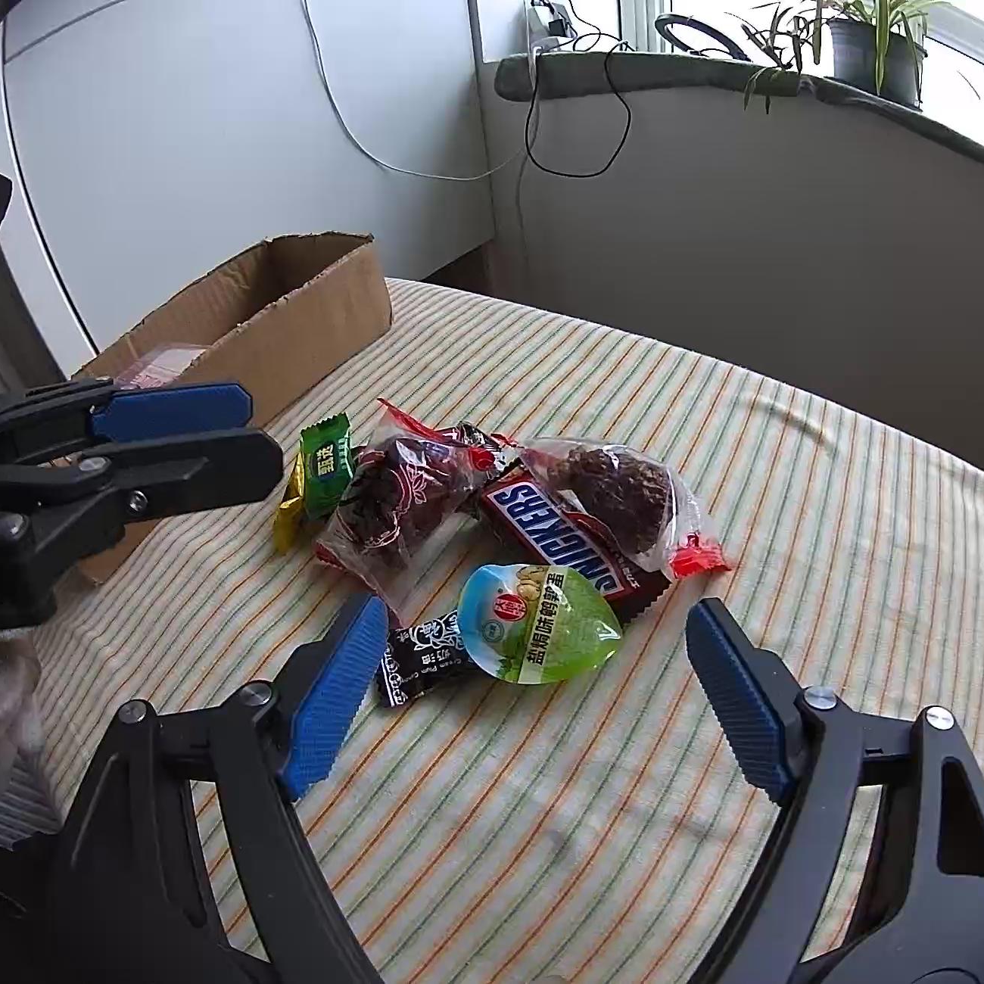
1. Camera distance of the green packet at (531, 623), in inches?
Around 5.4 inches.
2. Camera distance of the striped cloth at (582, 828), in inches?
Around 4.3 inches.
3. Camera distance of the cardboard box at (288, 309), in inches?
Around 8.2 inches.
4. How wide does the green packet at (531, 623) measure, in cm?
5.1 centimeters or so.
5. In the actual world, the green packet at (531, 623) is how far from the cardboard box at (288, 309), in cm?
Somewhere around 19.8 centimeters.
